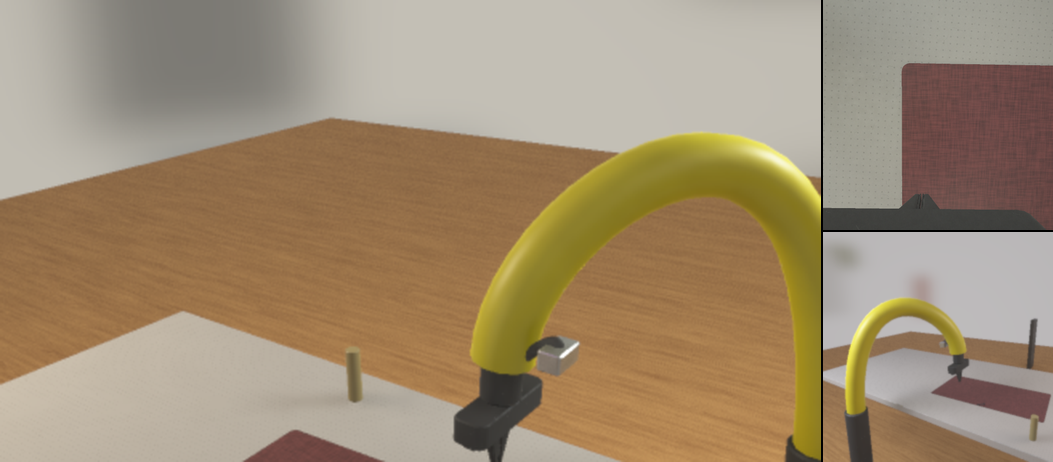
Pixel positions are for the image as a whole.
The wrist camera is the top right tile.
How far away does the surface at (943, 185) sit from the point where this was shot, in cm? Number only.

23.1

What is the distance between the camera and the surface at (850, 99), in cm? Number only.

22.4

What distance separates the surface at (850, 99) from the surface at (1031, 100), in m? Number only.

0.248

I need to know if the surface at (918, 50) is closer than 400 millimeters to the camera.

Yes

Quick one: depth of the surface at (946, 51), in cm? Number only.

22.8

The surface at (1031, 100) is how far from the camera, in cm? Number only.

23.3

